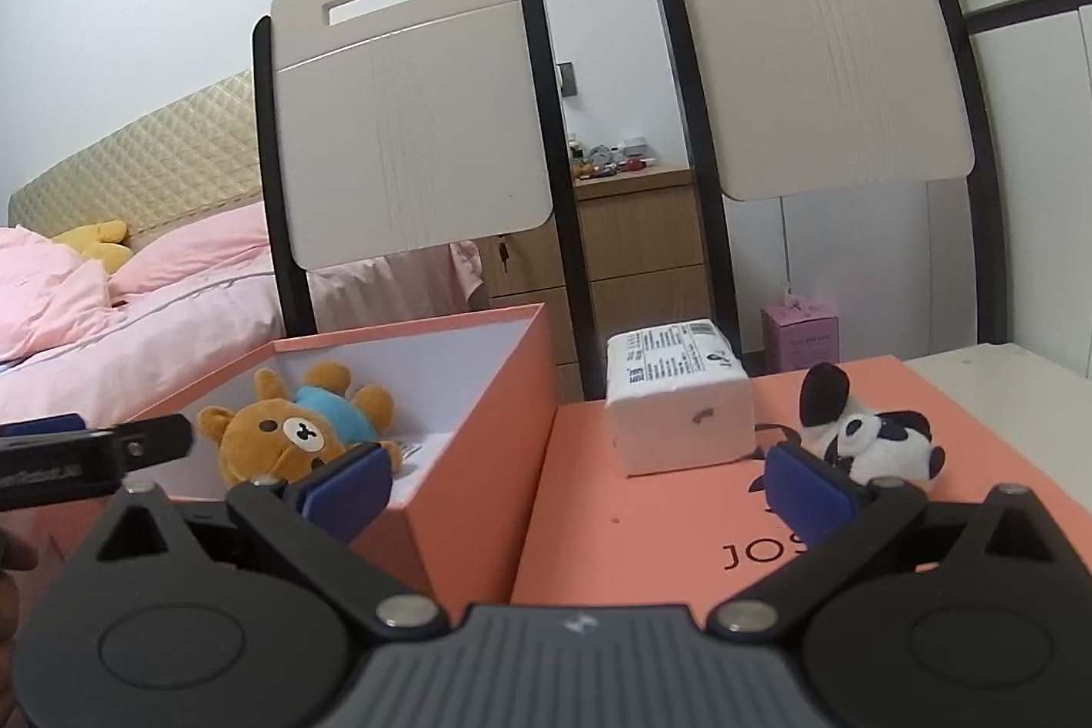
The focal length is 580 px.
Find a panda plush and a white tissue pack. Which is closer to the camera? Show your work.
Panda plush: at (874, 430), depth ≈ 23.3 cm
White tissue pack: at (681, 407), depth ≈ 33.6 cm
Comparison: 23.3 < 33.6
Closer: panda plush
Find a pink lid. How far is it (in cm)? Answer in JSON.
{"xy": [670, 538], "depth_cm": 28.2}
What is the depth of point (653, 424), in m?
0.340
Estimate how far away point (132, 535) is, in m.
0.063
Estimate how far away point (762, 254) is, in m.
1.446
